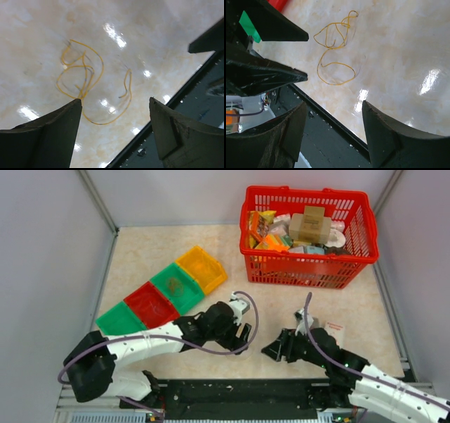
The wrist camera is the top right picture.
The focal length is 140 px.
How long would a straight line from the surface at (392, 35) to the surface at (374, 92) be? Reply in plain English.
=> Approximately 8.3 cm.
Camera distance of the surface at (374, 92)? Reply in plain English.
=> 20.5 cm, roughly.
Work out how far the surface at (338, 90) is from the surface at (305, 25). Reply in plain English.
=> Straight line: 19.2 cm.
